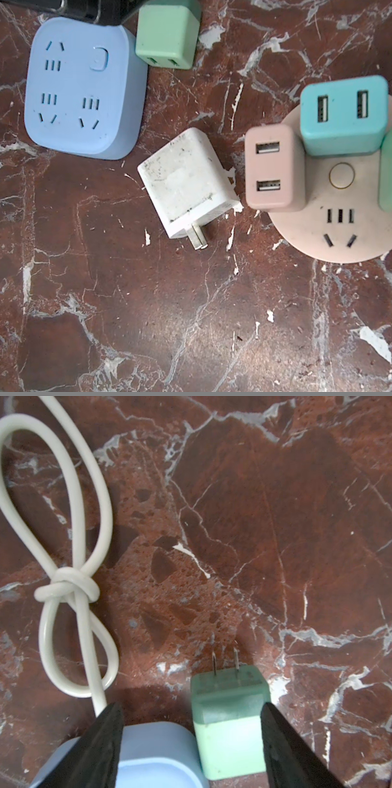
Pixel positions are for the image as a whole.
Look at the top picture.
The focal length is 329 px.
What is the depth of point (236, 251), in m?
0.25
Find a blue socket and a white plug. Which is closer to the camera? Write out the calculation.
Blue socket: at (85, 90), depth ≈ 25.6 cm
White plug: at (189, 189), depth ≈ 23.1 cm
Comparison: 23.1 < 25.6
Closer: white plug
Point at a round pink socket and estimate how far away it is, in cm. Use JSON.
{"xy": [342, 237], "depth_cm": 20.4}
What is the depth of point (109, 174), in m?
0.29
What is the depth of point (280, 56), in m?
0.24
